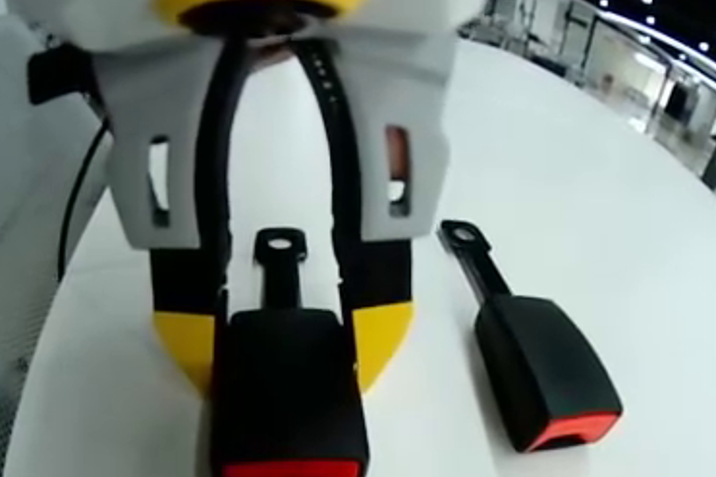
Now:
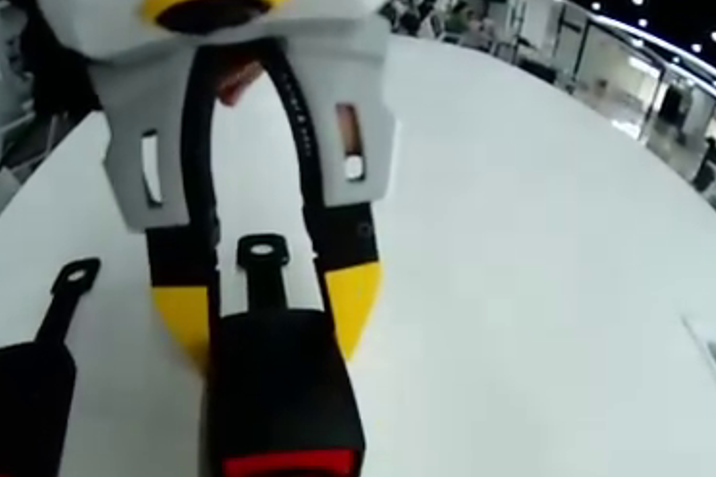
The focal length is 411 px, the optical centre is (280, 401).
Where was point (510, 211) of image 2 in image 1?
[608, 221]
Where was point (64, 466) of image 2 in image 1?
hidden
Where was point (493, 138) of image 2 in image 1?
[568, 147]
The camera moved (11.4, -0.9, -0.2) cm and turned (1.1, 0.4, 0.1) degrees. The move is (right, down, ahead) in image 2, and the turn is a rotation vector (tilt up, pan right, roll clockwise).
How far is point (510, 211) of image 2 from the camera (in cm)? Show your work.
In image 1: (608, 221)
Lens distortion: too large to triangulate
Estimated depth: about 26.2 cm
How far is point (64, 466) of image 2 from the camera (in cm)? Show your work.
In image 1: hidden, so can't triangulate
Estimated depth: about 15.4 cm
